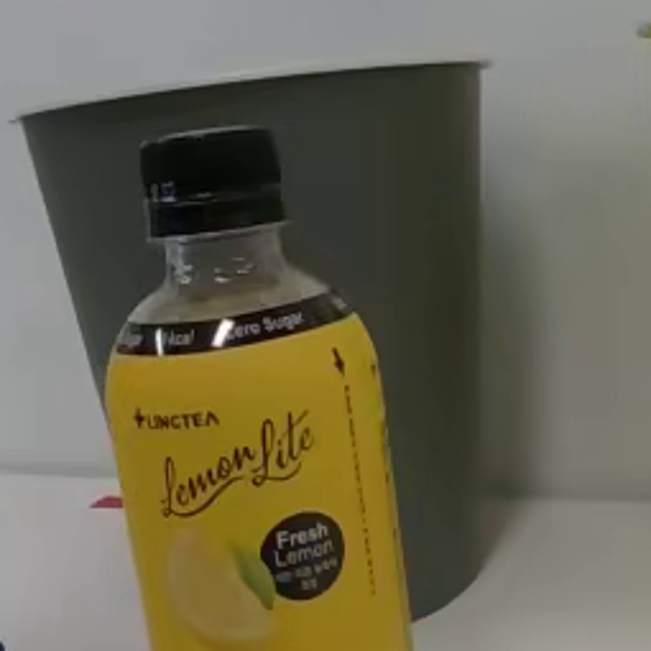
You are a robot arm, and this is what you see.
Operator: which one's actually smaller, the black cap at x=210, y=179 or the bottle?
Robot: black cap
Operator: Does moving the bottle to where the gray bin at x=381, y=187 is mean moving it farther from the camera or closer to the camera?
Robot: farther
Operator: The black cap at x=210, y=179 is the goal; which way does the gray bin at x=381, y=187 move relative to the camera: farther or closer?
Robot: closer
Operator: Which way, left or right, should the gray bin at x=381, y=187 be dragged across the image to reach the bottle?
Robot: left
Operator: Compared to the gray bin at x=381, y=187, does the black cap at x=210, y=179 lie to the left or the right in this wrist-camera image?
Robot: left
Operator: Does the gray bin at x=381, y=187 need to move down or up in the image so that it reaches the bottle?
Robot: down
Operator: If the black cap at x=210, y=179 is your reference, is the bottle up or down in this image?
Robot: down
